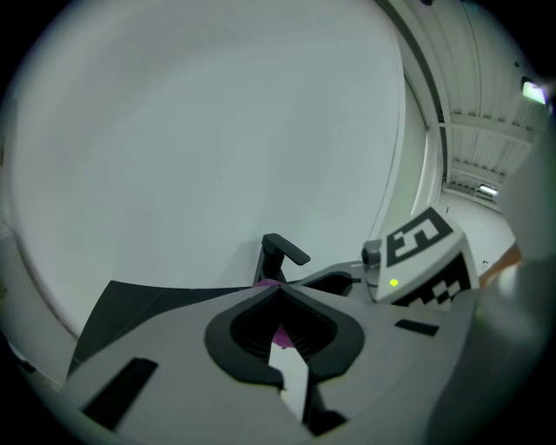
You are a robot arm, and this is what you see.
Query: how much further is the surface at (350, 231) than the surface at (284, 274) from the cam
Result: Approx. 77 millimetres.
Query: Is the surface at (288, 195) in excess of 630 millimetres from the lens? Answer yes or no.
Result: No.
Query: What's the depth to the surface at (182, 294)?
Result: Approx. 263 millimetres.
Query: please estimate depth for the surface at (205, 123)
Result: Approx. 175 millimetres.
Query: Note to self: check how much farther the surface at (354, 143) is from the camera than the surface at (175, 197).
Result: Approx. 125 millimetres.
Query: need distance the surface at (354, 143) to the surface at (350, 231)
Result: Approx. 303 millimetres.
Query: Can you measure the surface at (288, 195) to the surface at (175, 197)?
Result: Approx. 228 millimetres.
